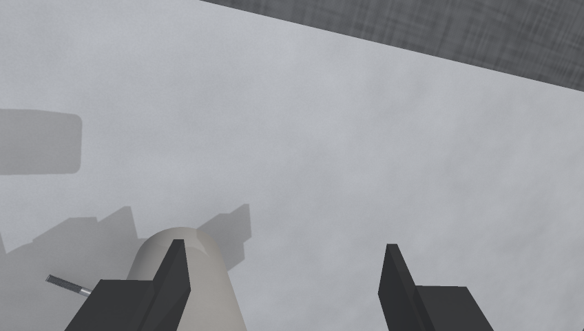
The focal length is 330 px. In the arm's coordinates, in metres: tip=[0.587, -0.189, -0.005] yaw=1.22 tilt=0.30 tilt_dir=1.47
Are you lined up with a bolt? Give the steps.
Bolt: pixel (69, 285)
Where the gripper would land: (245, 173)
Gap right in the image ≈ -0.098 m
Gap up in the image ≈ -0.055 m
Image right, in the arm's axes = (cos(yaw), sin(yaw)) = (cos(1.22), sin(1.22)) = (0.344, 0.939)
Image up, in the arm's axes = (-sin(yaw), cos(yaw)) = (-0.939, 0.344)
Move = gap right * image right + gap up * image up = -0.098 * (0.344, 0.939) + (-0.055) * (-0.939, 0.344) = (0.018, -0.111) m
Goal = tip + move = (0.587, -0.189) + (0.018, -0.111) = (0.605, -0.300) m
Distance to move = sqrt(0.018^2 + (-0.111)^2) = 0.112 m
Lined up (within 0.02 m)? 0.112 >= 0.02, so no
